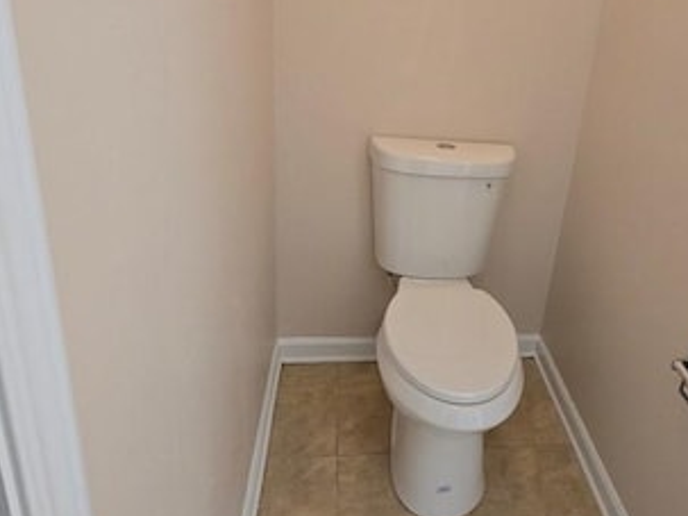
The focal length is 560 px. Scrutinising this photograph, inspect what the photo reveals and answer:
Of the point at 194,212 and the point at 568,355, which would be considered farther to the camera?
the point at 568,355

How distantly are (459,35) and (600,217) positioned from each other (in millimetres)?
654

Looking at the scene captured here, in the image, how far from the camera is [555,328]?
1869mm

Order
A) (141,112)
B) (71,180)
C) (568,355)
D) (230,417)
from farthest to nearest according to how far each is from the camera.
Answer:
(568,355) > (230,417) > (141,112) > (71,180)

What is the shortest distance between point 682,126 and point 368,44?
855mm

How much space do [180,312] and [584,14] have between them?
132 cm

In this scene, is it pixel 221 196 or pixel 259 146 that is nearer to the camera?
pixel 221 196

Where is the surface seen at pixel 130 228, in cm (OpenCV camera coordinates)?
(-21, -4, 64)

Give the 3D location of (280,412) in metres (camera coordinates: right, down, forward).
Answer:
(-0.16, 0.45, 1.87)

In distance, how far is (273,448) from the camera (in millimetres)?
1735

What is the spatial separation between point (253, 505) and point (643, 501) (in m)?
0.93

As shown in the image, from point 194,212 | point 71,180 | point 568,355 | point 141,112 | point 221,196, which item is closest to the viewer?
point 71,180

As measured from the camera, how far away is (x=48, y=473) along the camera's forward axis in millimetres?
498

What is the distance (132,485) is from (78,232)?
12.3 inches

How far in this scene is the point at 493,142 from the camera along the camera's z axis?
163cm

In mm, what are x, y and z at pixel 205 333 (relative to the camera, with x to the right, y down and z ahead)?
(-206, 109, 995)

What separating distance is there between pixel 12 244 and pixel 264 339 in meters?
1.31

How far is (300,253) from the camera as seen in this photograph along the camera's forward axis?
188 centimetres

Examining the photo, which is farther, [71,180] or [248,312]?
[248,312]

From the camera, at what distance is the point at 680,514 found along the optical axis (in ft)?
3.78

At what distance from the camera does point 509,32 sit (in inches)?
58.3

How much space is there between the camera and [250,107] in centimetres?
129

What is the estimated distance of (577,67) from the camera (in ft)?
4.96
